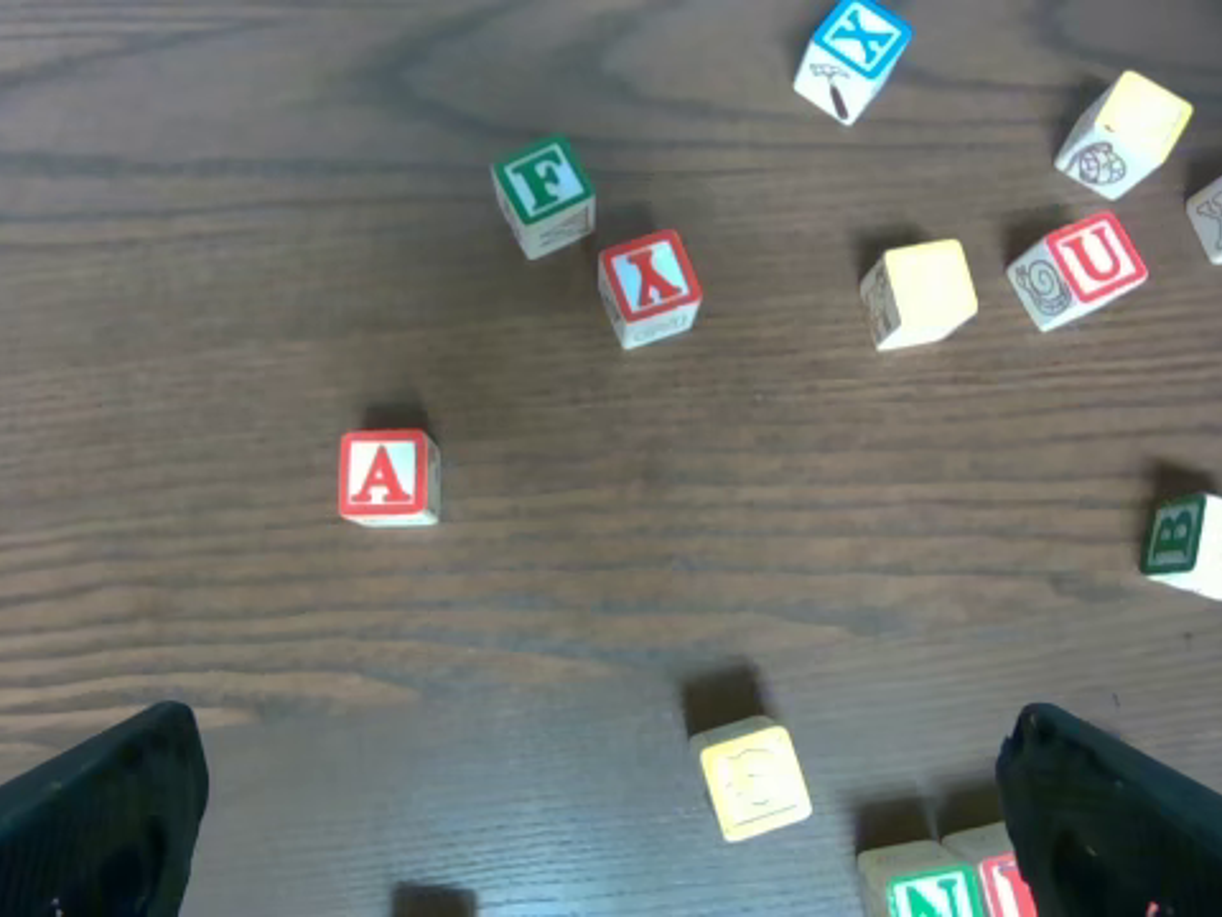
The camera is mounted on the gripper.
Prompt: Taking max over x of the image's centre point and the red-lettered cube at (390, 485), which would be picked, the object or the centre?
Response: The centre.

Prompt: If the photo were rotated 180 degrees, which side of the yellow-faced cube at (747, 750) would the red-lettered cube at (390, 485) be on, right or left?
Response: Right.

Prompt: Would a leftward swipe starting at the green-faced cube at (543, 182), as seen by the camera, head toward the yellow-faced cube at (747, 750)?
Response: No.

